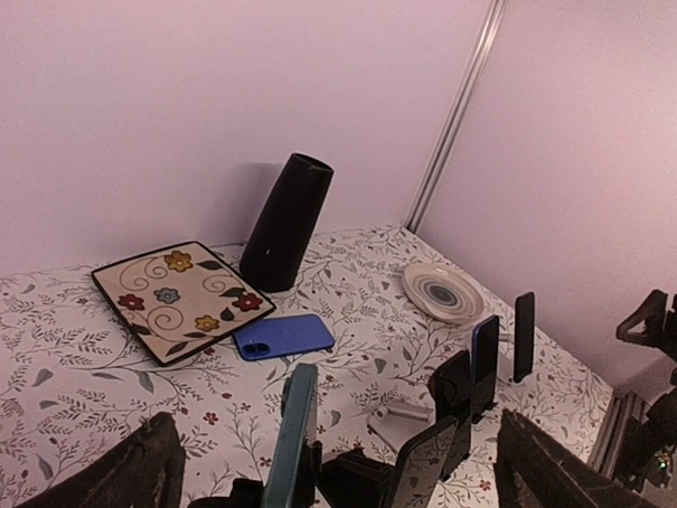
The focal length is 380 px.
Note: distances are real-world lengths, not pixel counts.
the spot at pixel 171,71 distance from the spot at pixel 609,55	862 mm
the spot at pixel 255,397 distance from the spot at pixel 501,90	860 mm
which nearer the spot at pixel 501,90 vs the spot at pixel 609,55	the spot at pixel 609,55
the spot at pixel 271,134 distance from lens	627 mm
